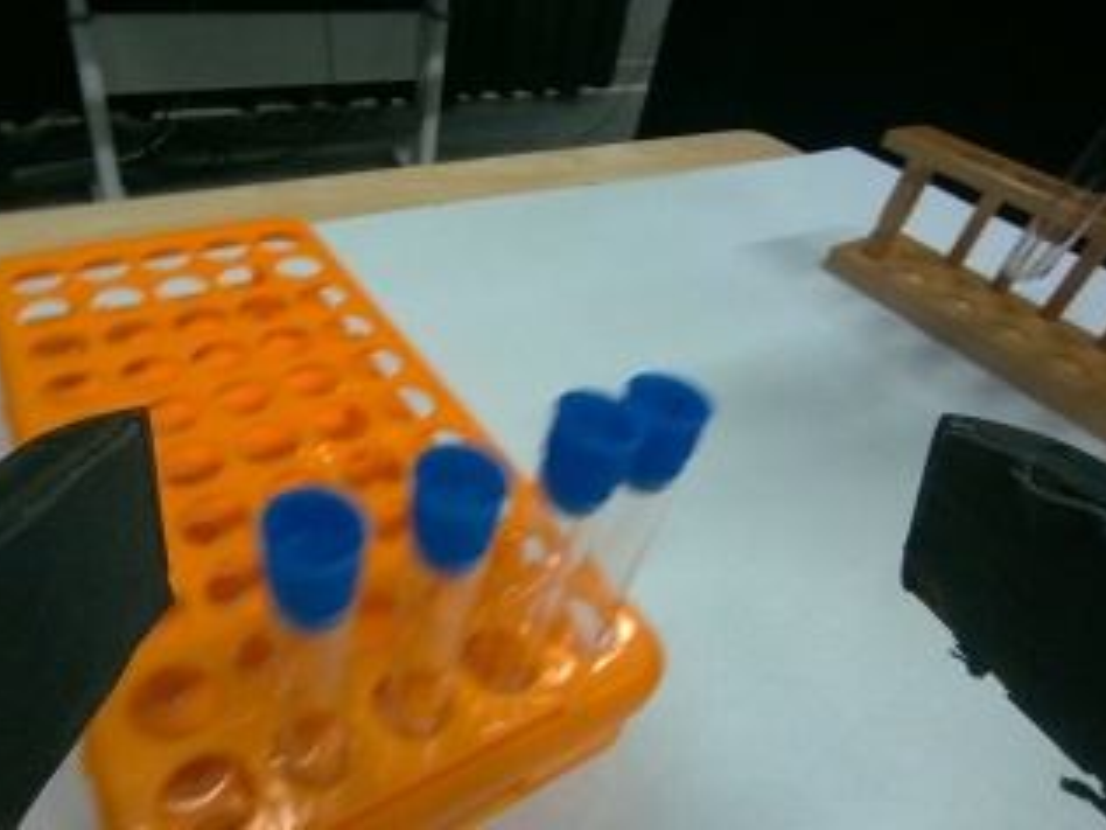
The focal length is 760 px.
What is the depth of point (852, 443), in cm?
33.2
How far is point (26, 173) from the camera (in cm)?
172.4
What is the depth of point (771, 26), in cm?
126.8
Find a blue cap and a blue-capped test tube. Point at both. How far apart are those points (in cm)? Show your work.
Blue cap: at (316, 534), depth ≈ 11.1 cm
Blue-capped test tube: at (460, 485), depth ≈ 12.1 cm
Difference in the image plane ≈ 2.2 cm
Depth difference = 12.1 - 11.1 = 1.0 cm
Total distance = √(difference in the image plane² + depth difference²) = √(2.2² + 1.0²) = 2.4 cm
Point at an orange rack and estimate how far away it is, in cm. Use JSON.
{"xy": [211, 327], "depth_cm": 26.4}
